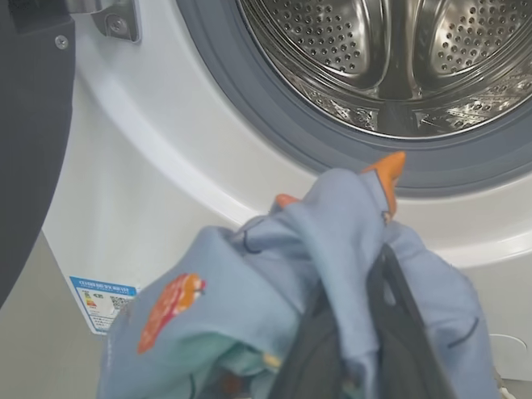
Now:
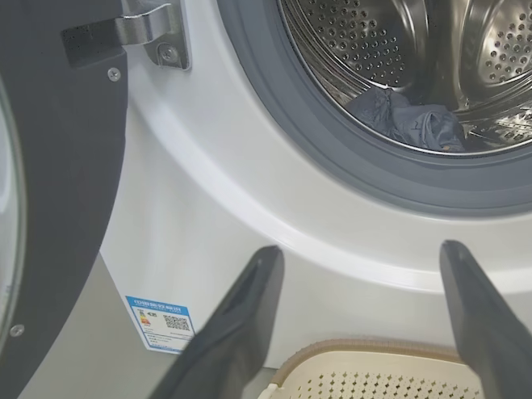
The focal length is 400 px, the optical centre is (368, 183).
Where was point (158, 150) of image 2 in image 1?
[106, 124]
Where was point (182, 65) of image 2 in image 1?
[132, 37]
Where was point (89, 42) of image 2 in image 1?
[35, 8]
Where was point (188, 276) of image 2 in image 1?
[136, 255]
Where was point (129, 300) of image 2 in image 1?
[74, 281]
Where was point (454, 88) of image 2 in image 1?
[407, 77]
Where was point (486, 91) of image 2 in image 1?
[438, 81]
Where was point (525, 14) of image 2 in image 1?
[475, 8]
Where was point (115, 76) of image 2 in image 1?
[62, 44]
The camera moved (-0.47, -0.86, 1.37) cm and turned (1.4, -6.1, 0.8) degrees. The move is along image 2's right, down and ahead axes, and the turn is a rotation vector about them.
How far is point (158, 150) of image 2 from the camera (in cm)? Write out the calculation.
Same point in image 1: (106, 124)
Lens distortion: small
Without the rotation = (106, 124) rotated by (-1.4, 6.1, -0.8) degrees = (163, 140)
Disparity in y = 140 - 150 = -10 px
Pixels from centre = 140 - 183 = -43 px
Depth = (focal length · move down - pixels from centre · move ahead) / disparity = (400 · (-0.86) - (-43) · 1.37) / (-10) = (-344 - (-58.91)) / (-10) = -285.09 / (-10) = 28.5 cm
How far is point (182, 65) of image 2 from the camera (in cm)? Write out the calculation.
Same point in image 1: (132, 37)
Lens distortion: small
Without the rotation = (132, 37) rotated by (-1.4, 6.1, -0.8) degrees = (186, 58)
Disparity in y = 58 - 65 = -7 px, too small to triangulate
Estimated depth ≈ 25.6 cm
